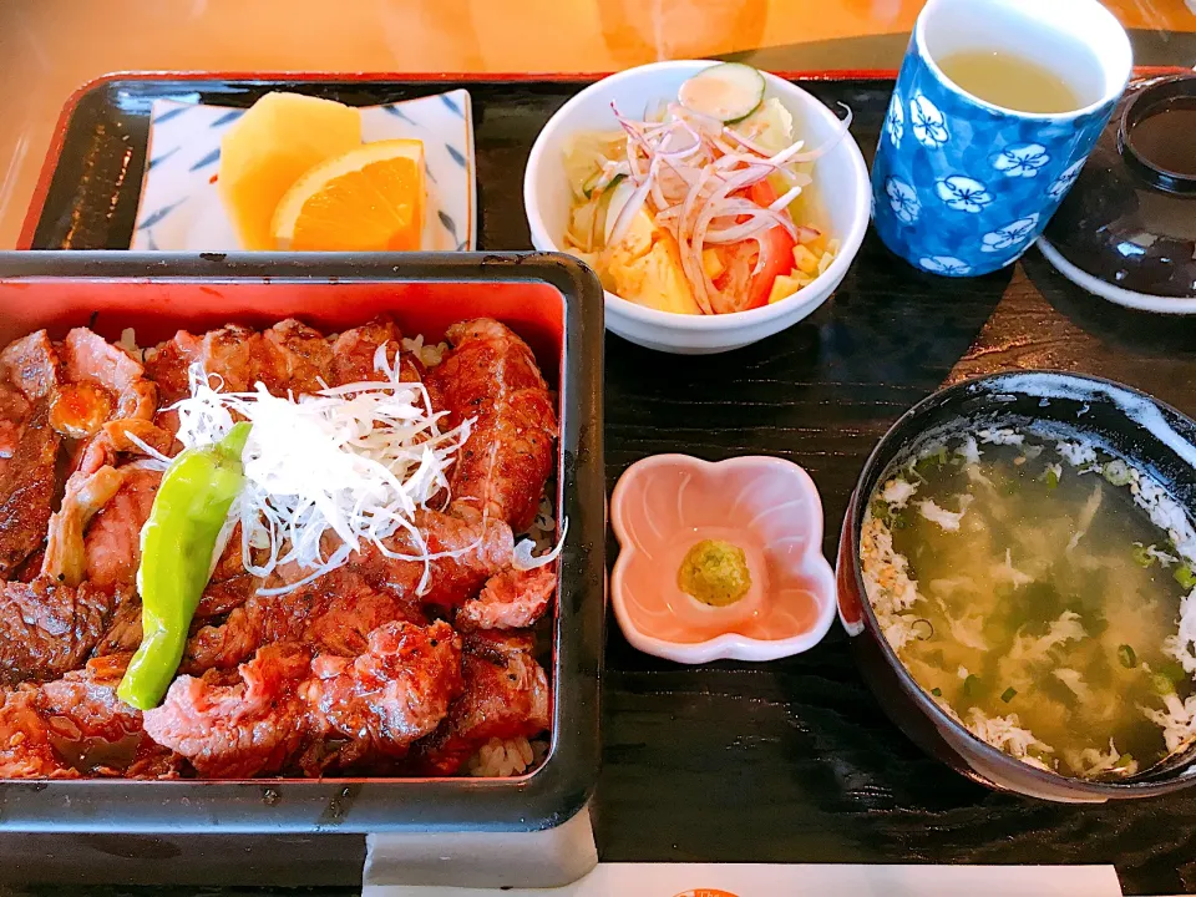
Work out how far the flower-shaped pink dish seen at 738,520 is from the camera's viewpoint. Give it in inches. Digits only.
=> 15.3
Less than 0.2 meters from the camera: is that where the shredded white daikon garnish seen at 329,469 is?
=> No
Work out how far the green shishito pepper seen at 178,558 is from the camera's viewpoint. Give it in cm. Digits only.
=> 31.5
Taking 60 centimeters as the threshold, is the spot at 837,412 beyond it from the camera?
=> No
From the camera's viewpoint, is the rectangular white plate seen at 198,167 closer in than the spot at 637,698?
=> No
